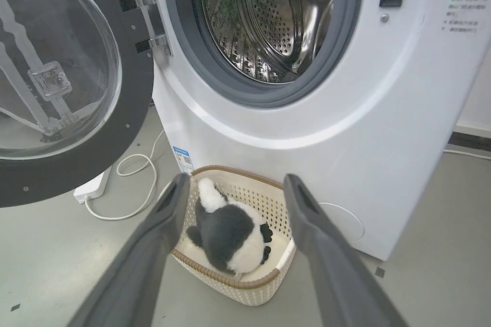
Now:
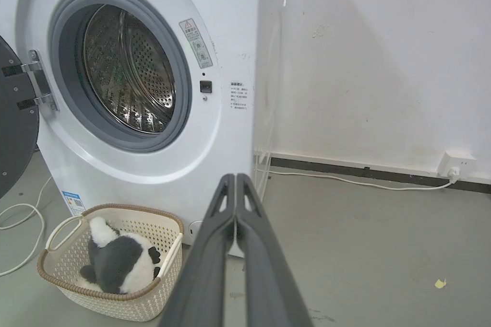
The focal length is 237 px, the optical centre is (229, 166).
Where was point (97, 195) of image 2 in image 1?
[207, 154]
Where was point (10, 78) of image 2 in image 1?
[128, 13]
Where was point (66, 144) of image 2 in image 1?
[179, 95]
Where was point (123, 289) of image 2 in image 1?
[230, 265]
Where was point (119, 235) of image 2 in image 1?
[227, 202]
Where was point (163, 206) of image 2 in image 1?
[281, 177]
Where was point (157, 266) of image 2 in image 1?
[268, 246]
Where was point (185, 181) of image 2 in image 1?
[320, 149]
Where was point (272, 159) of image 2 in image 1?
hidden
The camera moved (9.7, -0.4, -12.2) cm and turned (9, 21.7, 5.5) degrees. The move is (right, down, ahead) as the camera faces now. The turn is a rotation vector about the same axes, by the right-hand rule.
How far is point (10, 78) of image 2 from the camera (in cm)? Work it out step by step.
Same point in image 1: (128, 13)
Lens distortion: too large to triangulate
Depth by eye ≈ 47.9 cm
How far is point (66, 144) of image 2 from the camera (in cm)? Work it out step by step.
Same point in image 1: (179, 95)
Lens distortion: small
Without the rotation = (179, 95) rotated by (-9, -21.7, -5.5) degrees = (69, 136)
Parallax in y = 136 - 144 = -8 px, too small to triangulate
Depth by eye ≈ 60.8 cm
